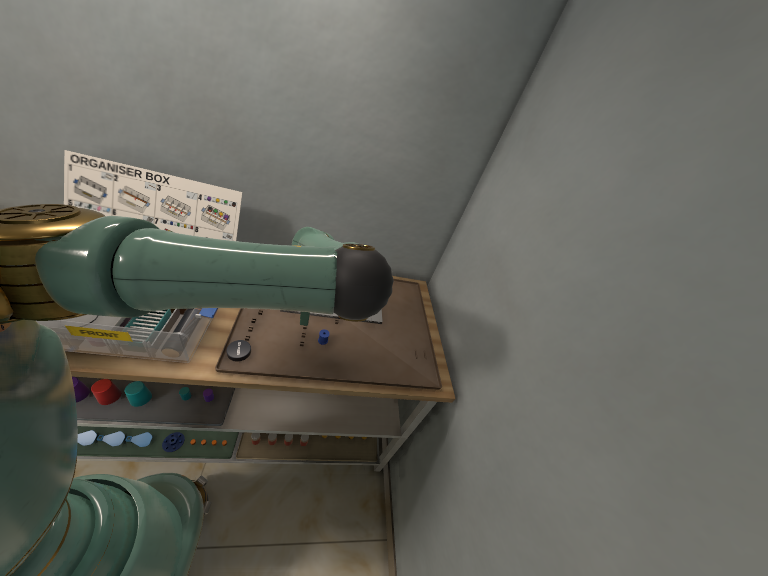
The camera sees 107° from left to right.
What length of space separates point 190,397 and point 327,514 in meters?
0.732

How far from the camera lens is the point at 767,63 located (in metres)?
0.306

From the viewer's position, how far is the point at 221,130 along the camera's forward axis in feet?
2.460

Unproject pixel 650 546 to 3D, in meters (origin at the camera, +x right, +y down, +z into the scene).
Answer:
(0.319, 0.309, 0.340)

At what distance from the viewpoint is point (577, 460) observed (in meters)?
0.443

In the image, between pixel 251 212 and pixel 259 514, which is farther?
pixel 259 514

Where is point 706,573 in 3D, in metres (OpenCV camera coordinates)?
(0.332, 0.294, 0.293)

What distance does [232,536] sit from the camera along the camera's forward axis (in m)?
1.050

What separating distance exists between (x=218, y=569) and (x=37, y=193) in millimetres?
1332

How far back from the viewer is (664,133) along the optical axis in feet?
1.292

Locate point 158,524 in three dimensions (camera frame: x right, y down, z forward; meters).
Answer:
(-0.556, 0.583, 0.702)

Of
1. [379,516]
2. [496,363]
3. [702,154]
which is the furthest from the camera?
[379,516]

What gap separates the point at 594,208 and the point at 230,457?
55.25 inches

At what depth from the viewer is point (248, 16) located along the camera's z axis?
608mm

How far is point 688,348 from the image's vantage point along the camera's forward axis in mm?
334

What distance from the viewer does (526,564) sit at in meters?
0.505

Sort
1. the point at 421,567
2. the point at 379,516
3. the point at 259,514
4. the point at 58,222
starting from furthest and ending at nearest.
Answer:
1. the point at 379,516
2. the point at 259,514
3. the point at 421,567
4. the point at 58,222

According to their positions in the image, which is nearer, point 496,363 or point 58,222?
point 58,222

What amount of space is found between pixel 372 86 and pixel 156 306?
2.273 ft

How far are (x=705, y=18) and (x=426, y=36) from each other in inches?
18.87

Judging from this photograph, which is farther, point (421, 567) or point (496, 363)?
point (421, 567)

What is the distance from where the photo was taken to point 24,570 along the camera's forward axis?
442 mm

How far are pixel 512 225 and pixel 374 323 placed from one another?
1.593ft
